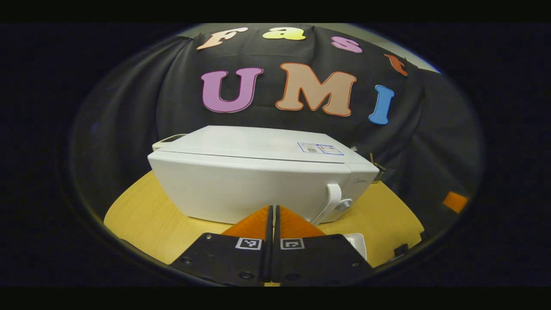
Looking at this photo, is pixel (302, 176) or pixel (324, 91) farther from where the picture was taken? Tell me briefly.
Pixel (324, 91), I'd say.
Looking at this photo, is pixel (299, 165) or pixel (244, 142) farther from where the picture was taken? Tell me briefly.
Pixel (244, 142), I'd say.
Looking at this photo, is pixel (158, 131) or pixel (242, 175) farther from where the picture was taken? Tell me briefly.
Pixel (158, 131), I'd say.
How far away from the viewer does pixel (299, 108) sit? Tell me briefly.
Roughly 54.3 centimetres.
